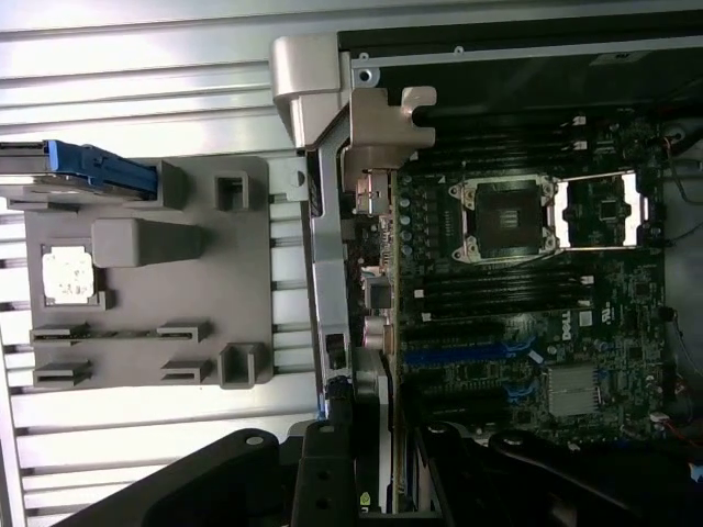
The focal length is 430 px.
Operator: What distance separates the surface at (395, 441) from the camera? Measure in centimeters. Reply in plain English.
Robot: From where the picture was taken, the surface at (395, 441) is about 13.4 centimeters away.
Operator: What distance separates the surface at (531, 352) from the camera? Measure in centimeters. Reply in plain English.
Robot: From where the picture was taken, the surface at (531, 352) is about 39.2 centimeters away.
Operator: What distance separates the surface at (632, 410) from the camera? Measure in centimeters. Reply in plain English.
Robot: From where the picture was taken, the surface at (632, 410) is about 39.9 centimeters away.
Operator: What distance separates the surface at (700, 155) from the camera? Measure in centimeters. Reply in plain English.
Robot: From where the picture was taken, the surface at (700, 155) is about 40.0 centimeters away.
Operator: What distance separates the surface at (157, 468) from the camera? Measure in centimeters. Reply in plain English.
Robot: From where the picture was taken, the surface at (157, 468) is about 40.9 centimeters away.
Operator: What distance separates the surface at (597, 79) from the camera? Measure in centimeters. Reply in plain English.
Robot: From where the picture was taken, the surface at (597, 79) is about 29.6 centimeters away.
